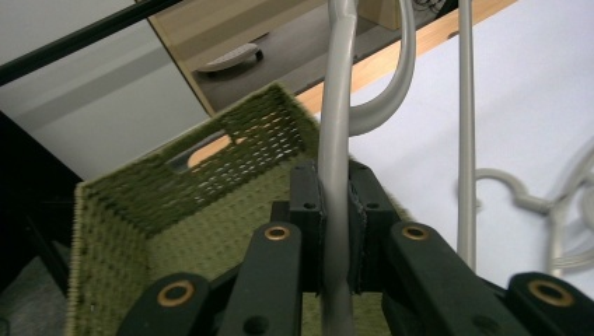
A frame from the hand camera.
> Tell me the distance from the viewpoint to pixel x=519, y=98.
40.3 cm.
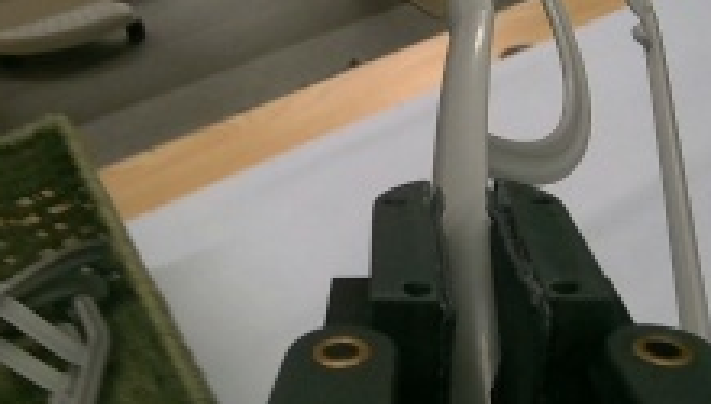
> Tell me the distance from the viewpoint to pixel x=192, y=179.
52.4 cm.
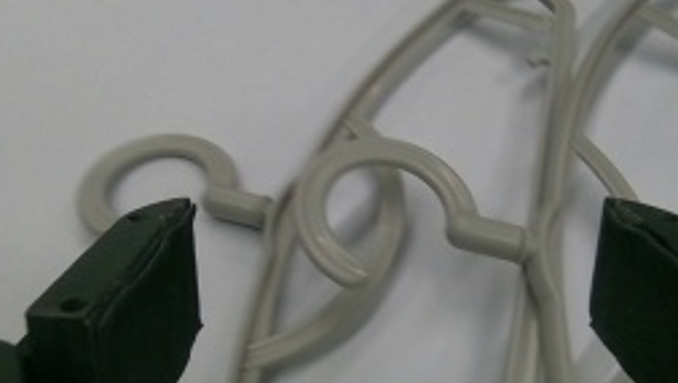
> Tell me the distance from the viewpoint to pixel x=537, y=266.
19.8 cm.
